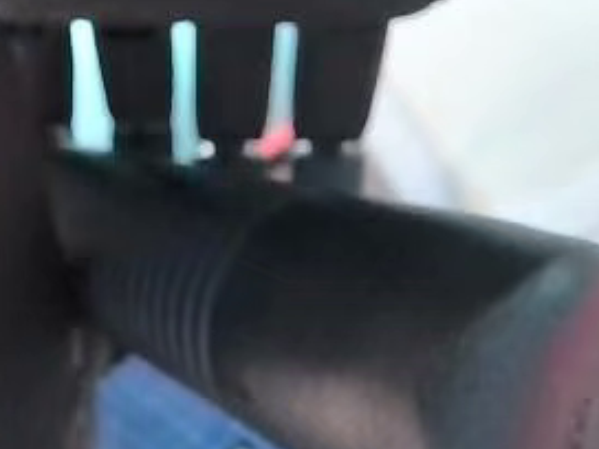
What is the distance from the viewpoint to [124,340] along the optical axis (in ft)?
0.286

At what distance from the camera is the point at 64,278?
0.082 meters

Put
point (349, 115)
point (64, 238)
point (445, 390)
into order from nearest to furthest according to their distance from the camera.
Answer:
point (445, 390), point (64, 238), point (349, 115)

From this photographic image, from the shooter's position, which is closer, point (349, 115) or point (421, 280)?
point (421, 280)

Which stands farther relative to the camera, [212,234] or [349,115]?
[349,115]

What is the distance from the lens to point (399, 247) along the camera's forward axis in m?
0.076

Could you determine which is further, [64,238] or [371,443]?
[64,238]

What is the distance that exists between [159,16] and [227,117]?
3.9 cm

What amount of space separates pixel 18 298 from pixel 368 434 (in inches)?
1.59

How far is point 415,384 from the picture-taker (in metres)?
0.066

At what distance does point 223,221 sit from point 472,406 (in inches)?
1.41

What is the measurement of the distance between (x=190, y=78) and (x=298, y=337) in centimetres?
6.3

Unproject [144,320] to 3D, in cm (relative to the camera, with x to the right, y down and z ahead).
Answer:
(-2.0, 1.2, 8.3)

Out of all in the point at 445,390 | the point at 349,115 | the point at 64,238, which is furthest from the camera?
the point at 349,115

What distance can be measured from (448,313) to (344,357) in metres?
0.011

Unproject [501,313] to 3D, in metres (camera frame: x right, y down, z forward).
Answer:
(0.018, 0.008, 0.067)

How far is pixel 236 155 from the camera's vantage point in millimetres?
123

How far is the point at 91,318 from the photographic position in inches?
3.45

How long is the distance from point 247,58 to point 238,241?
0.045 meters

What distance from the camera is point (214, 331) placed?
78mm

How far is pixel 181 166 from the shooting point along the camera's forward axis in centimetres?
9.8

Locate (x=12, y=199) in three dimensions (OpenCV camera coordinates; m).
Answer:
(-0.031, -0.003, 0.068)

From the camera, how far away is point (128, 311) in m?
0.084
